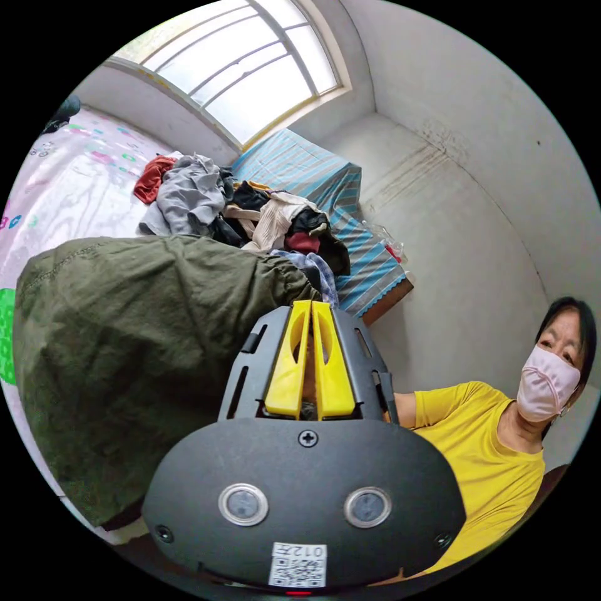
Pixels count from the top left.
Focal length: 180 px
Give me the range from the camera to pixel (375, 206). 1.7 m
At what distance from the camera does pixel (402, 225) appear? 1.7 m
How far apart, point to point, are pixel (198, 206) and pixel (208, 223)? 0.1 m
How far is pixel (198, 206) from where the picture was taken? 0.5 m
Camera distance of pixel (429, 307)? 1.6 m
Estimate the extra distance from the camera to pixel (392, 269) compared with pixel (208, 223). 0.6 m
